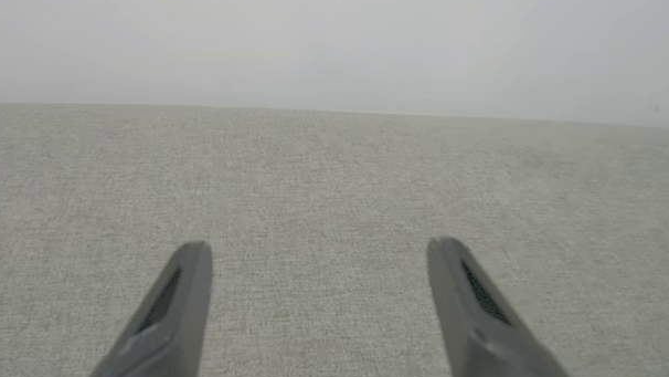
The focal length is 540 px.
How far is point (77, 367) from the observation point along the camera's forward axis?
22.0 cm

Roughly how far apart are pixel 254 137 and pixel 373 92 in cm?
30.1

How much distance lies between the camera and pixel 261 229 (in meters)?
0.31

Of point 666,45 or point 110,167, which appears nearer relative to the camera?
point 110,167

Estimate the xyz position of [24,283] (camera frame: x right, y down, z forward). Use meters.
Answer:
(-0.150, 0.046, 0.256)

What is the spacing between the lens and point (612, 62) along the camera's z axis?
0.72m

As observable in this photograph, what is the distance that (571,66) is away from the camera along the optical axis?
709mm

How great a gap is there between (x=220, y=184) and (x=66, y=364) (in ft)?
0.49

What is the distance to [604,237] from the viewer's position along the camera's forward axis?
333 millimetres

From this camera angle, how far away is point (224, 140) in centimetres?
39.8

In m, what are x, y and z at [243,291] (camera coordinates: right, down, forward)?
(-0.045, 0.051, 0.265)

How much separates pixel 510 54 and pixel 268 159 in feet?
1.42

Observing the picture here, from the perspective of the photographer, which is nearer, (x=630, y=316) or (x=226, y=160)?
(x=630, y=316)

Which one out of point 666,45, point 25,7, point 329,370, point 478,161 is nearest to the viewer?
point 329,370

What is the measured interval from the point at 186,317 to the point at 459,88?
657 millimetres

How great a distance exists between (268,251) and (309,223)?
0.03 meters

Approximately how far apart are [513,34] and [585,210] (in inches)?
14.79

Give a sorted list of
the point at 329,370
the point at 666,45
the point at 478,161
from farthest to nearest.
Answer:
the point at 666,45 → the point at 478,161 → the point at 329,370

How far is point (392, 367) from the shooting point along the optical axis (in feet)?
0.78

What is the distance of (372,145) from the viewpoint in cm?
41.4

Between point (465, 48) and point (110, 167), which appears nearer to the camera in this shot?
point (110, 167)

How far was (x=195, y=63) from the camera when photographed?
0.62 m

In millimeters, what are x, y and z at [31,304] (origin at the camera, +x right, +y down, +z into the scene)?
(-141, 54, 245)
